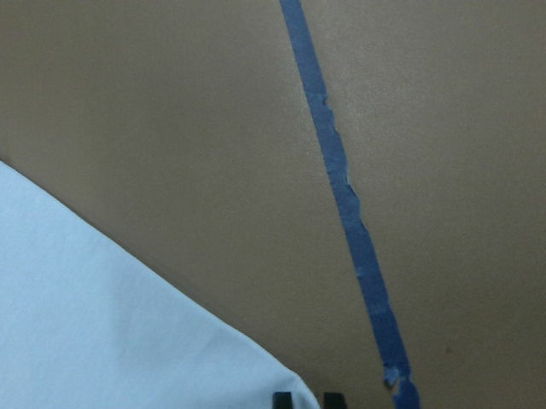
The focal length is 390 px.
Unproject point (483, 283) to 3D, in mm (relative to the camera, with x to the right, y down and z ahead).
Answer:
(84, 32, 158)

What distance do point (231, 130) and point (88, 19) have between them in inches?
4.73

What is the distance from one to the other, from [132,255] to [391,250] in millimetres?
122

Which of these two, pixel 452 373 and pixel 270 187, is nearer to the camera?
pixel 452 373

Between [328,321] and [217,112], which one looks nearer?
[328,321]

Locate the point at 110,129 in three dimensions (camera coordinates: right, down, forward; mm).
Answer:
(-88, -39, 212)

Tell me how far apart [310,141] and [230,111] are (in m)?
0.04

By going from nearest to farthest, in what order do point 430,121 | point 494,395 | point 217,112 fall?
point 494,395, point 430,121, point 217,112

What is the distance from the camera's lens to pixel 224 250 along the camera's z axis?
0.603 ft

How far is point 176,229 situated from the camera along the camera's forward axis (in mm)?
191

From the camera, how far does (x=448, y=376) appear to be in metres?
0.15

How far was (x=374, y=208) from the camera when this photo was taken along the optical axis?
173 millimetres

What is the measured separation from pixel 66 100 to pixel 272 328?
169 mm

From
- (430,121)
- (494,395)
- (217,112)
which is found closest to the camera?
(494,395)

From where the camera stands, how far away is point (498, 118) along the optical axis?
0.17 meters

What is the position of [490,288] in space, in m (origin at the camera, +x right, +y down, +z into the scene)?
(0.086, 0.034, 0.157)

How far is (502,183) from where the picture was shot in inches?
6.49

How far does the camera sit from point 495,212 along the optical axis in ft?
0.53

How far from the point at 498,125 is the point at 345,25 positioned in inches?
3.43

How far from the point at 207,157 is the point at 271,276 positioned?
67mm

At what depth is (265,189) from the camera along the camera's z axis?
0.19 metres

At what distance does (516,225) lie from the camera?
0.525 ft

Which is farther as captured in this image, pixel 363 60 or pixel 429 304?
pixel 363 60
